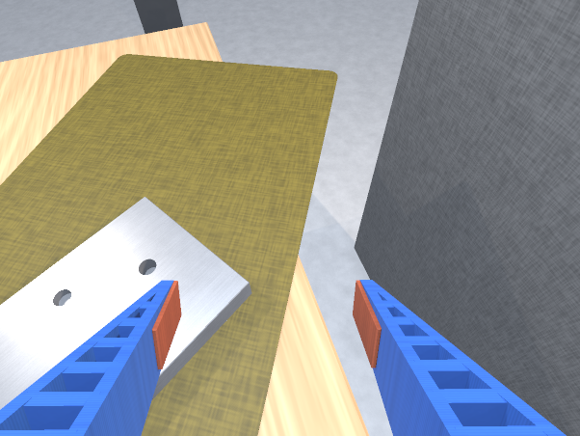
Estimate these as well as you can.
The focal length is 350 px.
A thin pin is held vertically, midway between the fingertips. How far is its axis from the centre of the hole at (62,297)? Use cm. 15
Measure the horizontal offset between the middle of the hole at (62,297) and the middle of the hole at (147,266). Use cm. 6
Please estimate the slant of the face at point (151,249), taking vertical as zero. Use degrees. 90
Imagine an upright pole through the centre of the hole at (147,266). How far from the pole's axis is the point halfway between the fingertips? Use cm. 12
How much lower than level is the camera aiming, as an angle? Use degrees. 55
